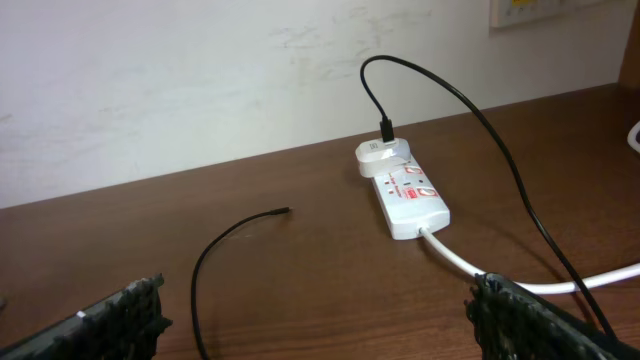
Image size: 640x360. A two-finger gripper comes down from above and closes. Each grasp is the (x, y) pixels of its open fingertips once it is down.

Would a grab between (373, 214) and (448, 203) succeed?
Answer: Yes

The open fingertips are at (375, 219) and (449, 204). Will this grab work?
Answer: Yes

